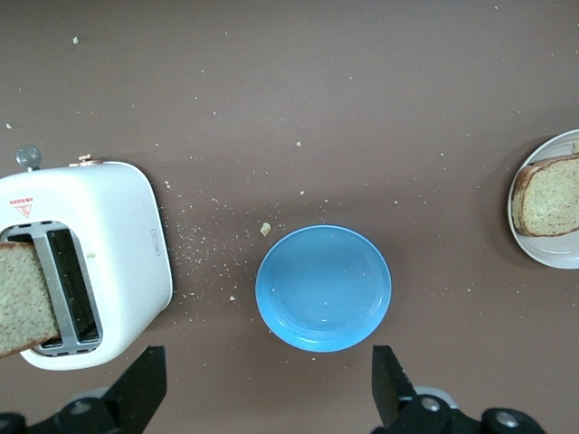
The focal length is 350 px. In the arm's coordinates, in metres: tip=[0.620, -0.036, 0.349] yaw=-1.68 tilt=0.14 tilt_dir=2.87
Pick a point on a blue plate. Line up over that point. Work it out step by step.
Blue plate: pixel (324, 284)
Where the gripper would land: (291, 209)
Gap right in the image ≈ 0.048 m
Gap up in the image ≈ -0.115 m
Image right, in the arm's axes = (cos(yaw), sin(yaw)) = (cos(-1.68), sin(-1.68)) = (-0.109, -0.994)
Image up, in the arm's axes = (-sin(yaw), cos(yaw)) = (0.994, -0.109)
Move = gap right × image right + gap up × image up = 0.048 × (-0.109, -0.994) + (-0.115) × (0.994, -0.109) = (-0.120, -0.035) m
New position = tip + move = (0.620, -0.036) + (-0.120, -0.035) = (0.500, -0.071) m
Length of the move = √((-0.120)² + (-0.035)²) = 0.125 m
Lined up to begin with (within 0.02 m)? 0.125 ≥ 0.02, so no
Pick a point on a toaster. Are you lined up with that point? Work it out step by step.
Toaster: pixel (87, 212)
Where the gripper would land: (291, 209)
Gap right in the image ≈ -0.203 m
Gap up in the image ≈ 0.030 m
Image right, in the arm's axes = (cos(yaw), sin(yaw)) = (cos(-1.68), sin(-1.68)) = (-0.109, -0.994)
Image up, in the arm's axes = (-sin(yaw), cos(yaw)) = (0.994, -0.109)
Move = gap right × image right + gap up × image up = -0.203 × (-0.109, -0.994) + 0.030 × (0.994, -0.109) = (0.052, 0.199) m
New position = tip + move = (0.620, -0.036) + (0.052, 0.199) = (0.672, 0.163) m
Length of the move = √(0.052² + 0.199²) = 0.206 m
Lined up (within 0.02 m)? 0.206 ≥ 0.02, so no
